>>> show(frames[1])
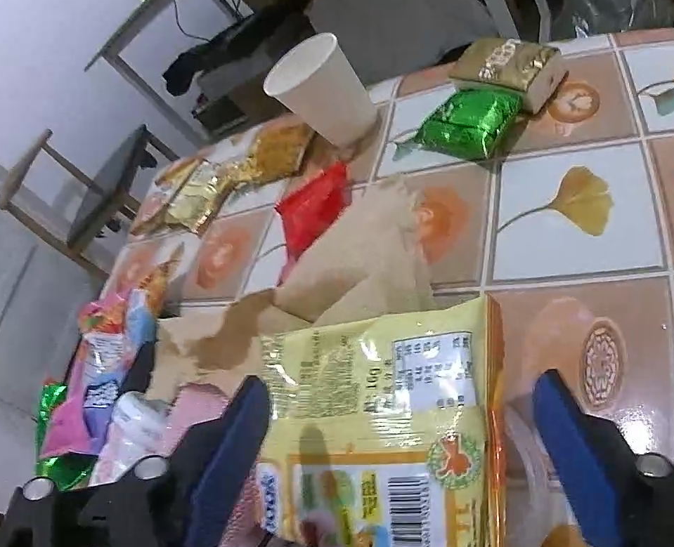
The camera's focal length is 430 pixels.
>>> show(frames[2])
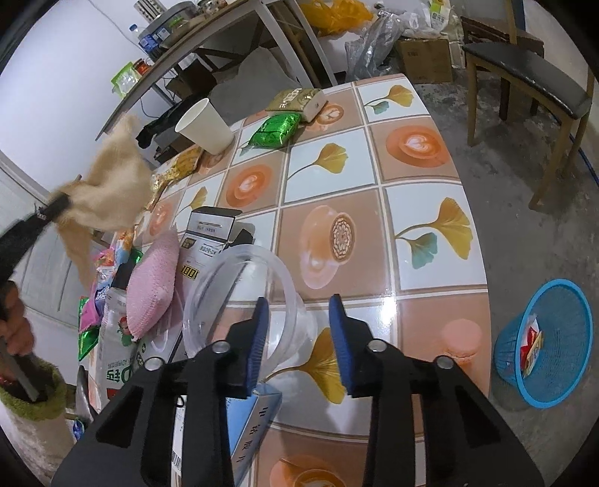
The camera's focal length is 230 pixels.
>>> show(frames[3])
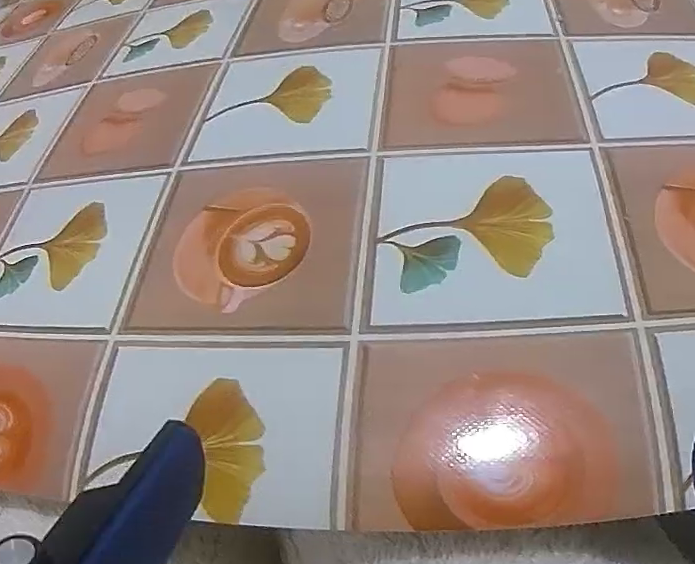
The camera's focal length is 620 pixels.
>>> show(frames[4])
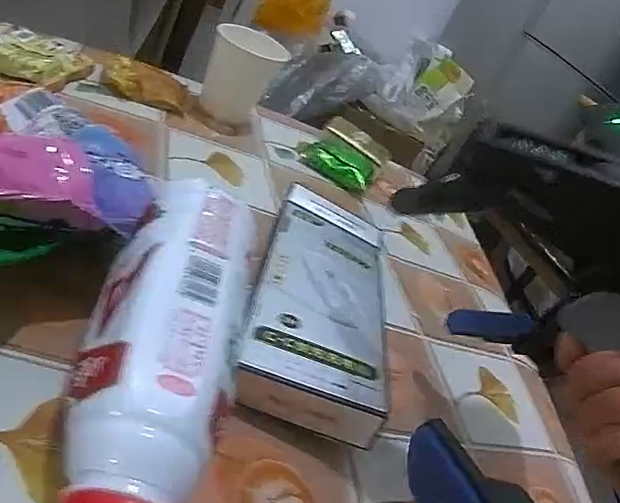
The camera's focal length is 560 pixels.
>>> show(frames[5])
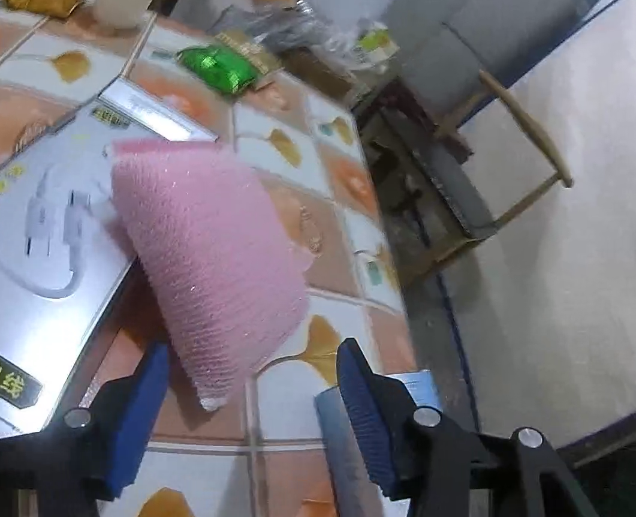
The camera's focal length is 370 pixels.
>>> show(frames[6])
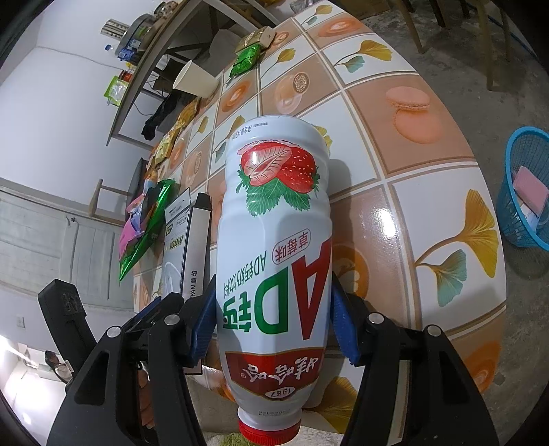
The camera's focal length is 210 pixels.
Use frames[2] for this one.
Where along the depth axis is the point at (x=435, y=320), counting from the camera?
0.125 meters

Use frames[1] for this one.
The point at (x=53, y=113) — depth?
1.381 meters

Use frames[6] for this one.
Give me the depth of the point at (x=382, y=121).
0.122 meters

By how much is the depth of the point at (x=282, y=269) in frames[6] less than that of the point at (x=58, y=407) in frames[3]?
0.135 meters

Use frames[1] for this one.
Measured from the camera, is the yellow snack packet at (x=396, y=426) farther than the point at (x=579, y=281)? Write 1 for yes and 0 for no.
0

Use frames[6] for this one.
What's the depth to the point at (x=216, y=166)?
0.263 meters

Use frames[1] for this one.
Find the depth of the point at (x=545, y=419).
0.095 meters

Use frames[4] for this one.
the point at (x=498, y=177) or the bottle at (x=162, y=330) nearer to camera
the bottle at (x=162, y=330)

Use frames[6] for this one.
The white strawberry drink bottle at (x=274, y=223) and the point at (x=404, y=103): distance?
0.136 meters

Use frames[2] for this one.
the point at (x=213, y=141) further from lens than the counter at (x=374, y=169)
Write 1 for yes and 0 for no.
1

